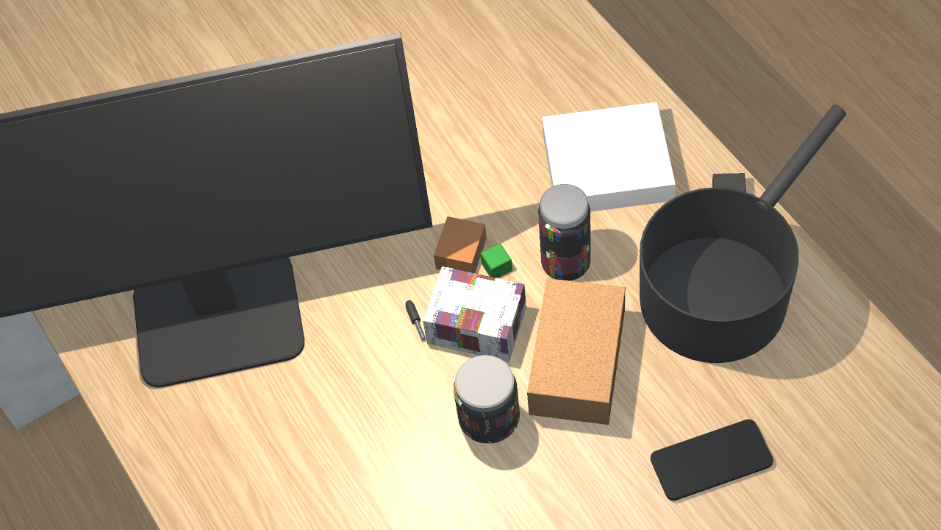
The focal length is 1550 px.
1. Please compute the straight-line distance between the surface at (312, 285) and the box seen at (576, 351). (Unit: m) Roughly is fine.
about 0.4 m
2. What distance is the box seen at (576, 351) from the camera at in m? Roughly is fine.
about 2.0 m
3. Where along the depth axis is the jar seen at (564, 232), counting from the camera in m? Roughly is fine.
about 2.0 m
4. Is the cube seen at (496, 261) less than 0.9 m away from where the picture was taken? True or false?
false
5. Verify: the surface at (208, 341) has smaller depth from the camera than the surface at (847, 28). True or false?
true
6. farther from camera: the surface at (151, 76) or the surface at (641, 528)?
the surface at (151, 76)
7. Of the surface at (847, 216) and the surface at (312, 285), which one is farther from the camera?
the surface at (847, 216)
